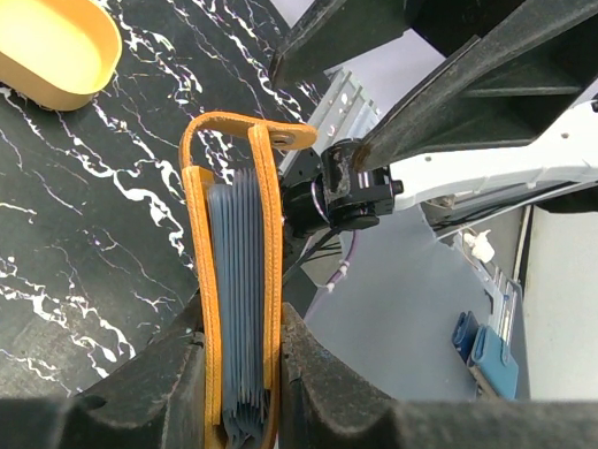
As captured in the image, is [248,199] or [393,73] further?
[393,73]

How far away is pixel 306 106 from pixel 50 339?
18.01 inches

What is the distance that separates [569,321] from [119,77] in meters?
2.77

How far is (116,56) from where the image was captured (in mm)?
431

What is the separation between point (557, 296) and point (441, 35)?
299.9 centimetres

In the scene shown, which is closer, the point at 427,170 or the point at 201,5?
the point at 427,170

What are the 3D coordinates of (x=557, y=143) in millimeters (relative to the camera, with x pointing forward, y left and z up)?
(473, -232, 73)

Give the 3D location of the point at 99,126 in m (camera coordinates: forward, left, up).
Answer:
(0.451, 0.187, 0.092)

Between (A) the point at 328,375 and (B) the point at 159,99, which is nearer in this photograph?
(A) the point at 328,375

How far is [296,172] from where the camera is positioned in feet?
2.04

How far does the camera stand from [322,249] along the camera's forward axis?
628 mm

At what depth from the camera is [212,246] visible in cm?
10.9

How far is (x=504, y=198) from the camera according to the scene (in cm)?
80.9

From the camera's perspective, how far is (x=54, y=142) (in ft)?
1.36

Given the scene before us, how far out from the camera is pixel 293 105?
67.3 centimetres

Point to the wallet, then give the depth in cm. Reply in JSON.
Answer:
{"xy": [213, 306], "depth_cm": 10.6}

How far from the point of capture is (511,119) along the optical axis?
18.3cm

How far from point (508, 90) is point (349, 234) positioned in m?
0.52
